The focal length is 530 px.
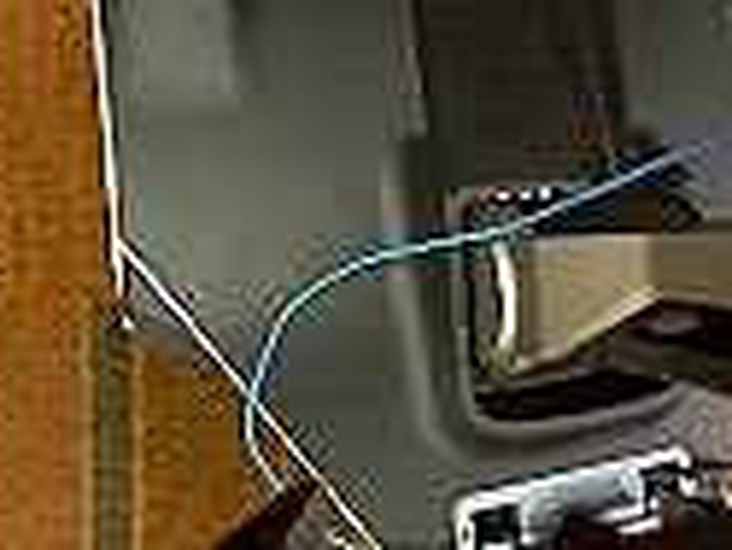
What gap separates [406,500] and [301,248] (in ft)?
0.66

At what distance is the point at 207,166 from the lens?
1.255 ft

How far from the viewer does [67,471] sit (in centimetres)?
64.2

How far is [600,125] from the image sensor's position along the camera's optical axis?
482 mm

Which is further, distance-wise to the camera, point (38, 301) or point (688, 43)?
point (38, 301)

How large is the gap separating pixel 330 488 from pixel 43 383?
16.93 inches

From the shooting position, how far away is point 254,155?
1.271 feet

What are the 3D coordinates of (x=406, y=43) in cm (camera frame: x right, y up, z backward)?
(3.2, 17.8, -40.7)

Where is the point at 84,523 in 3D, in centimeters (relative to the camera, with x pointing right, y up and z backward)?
(-32.7, -29.2, -64.7)

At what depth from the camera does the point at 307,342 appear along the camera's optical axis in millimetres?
389

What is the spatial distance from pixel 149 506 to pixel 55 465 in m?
0.12

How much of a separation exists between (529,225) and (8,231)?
57.2cm

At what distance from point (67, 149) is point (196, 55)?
32.6 cm

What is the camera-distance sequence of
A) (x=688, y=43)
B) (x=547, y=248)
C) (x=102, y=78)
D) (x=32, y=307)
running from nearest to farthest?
1. (x=547, y=248)
2. (x=102, y=78)
3. (x=688, y=43)
4. (x=32, y=307)

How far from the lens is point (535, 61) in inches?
18.40

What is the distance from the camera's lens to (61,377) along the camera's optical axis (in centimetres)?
63.6

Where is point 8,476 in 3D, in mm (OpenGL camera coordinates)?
(-402, -229, -631)

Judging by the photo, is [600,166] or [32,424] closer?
[600,166]

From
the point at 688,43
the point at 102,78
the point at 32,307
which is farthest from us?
the point at 32,307

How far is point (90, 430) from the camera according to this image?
0.64m

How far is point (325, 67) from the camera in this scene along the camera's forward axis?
0.40 metres

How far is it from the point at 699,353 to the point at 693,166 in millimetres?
314

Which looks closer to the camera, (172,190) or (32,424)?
(172,190)
